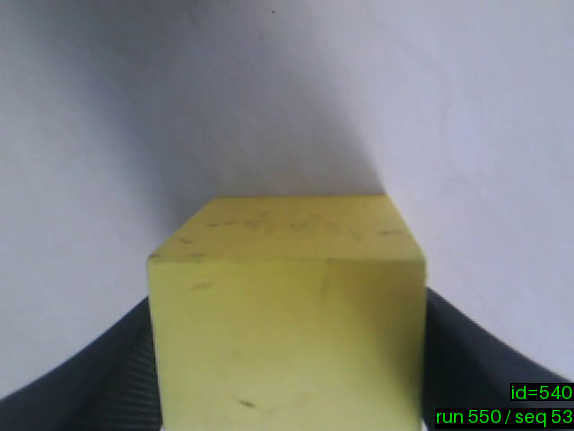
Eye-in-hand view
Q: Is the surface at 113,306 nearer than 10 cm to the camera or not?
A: no
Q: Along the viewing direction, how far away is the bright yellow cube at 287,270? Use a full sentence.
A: The bright yellow cube at 287,270 sits 9.4 cm from the camera.
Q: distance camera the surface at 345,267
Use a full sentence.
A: The surface at 345,267 is at a depth of 9.3 cm.
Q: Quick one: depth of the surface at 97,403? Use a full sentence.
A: The camera is separated from the surface at 97,403 by 8.6 cm.
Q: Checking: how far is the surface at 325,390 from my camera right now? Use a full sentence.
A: The camera's distance to the surface at 325,390 comes out to 9.9 cm.
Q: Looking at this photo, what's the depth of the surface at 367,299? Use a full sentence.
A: Judging by eye, the surface at 367,299 is 9.4 cm from the camera.
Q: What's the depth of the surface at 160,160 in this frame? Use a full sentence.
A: Judging by eye, the surface at 160,160 is 15.5 cm from the camera.
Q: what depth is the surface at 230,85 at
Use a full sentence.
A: From the viewpoint of this photo, the surface at 230,85 is 14.6 cm away.
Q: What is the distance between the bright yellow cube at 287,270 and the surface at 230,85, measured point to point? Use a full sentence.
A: The bright yellow cube at 287,270 and the surface at 230,85 sit about 7.6 cm from each other.
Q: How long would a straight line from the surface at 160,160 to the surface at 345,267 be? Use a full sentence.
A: Taking depth into account, the surface at 160,160 and the surface at 345,267 are 8.8 cm apart.
